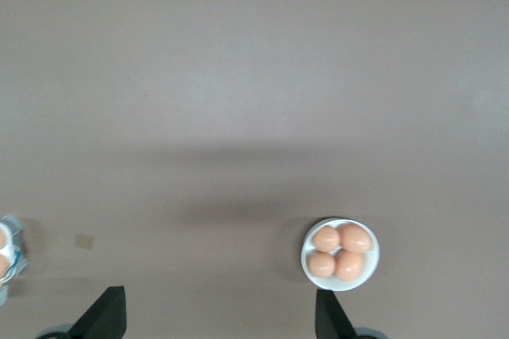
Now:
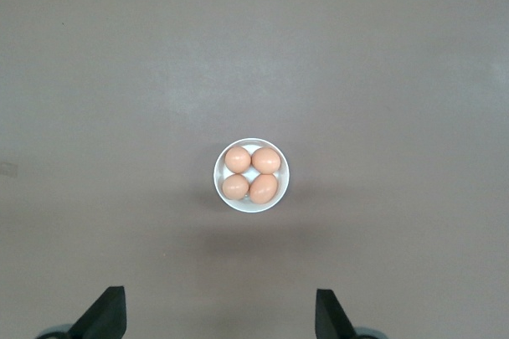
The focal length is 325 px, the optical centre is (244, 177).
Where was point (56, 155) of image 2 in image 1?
[133, 228]
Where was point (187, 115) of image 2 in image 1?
[270, 189]
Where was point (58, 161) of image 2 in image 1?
[135, 234]
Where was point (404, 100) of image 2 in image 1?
[490, 175]
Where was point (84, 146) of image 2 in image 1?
[162, 219]
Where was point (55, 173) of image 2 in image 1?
[132, 246]
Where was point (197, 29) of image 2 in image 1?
[286, 103]
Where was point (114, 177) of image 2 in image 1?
[192, 250]
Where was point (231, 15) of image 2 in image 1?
[321, 89]
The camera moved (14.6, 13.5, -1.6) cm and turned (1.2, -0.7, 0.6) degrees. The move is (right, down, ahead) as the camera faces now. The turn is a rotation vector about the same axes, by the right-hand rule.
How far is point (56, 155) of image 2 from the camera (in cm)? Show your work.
In image 1: (133, 228)
Lens distortion: small
Without the rotation = (133, 228) rotated by (-1.2, 0.7, -0.6) degrees = (138, 236)
Disparity in x = 138 - 56 = 82 px
Pixels from centre = 138 - 244 = -106 px
Depth = (focal length × move right - pixels from centre × move ahead) / disparity = (325 × 14.6 - (-106) × (-1.6)) / 82 = (4745 - 169.6) / 82 = 4575.4 / 82 = 55.8 cm
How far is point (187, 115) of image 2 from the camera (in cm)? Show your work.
In image 1: (270, 189)
Lens distortion: small
Without the rotation = (270, 189) rotated by (-1.2, 0.7, -0.6) degrees = (274, 196)
Disparity in x = 274 - 187 = 87 px
Pixels from centre = 274 - 244 = 30 px
Depth = (focal length × move right - pixels from centre × move ahead) / disparity = (325 × 14.6 - 30 × (-1.6)) / 87 = (4745 - (-48)) / 87 = 4793 / 87 = 55.1 cm
